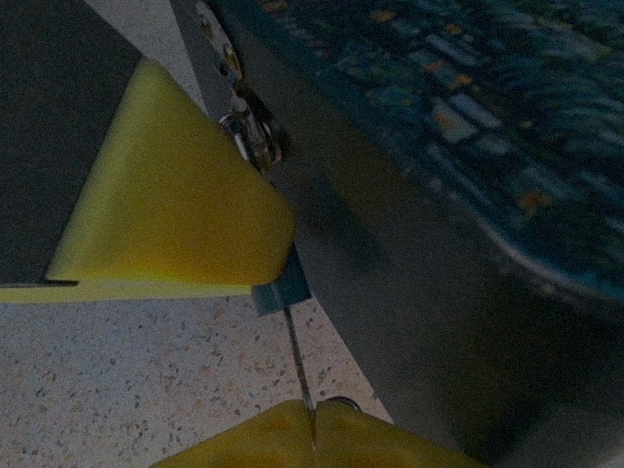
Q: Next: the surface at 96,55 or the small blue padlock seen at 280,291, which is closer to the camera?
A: surface at 96,55
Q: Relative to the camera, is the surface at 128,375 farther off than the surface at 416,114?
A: Yes
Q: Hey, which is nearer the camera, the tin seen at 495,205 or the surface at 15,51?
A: tin seen at 495,205
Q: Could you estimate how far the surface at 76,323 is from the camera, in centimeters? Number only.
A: 23.3
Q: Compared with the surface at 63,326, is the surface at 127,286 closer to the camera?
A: Yes
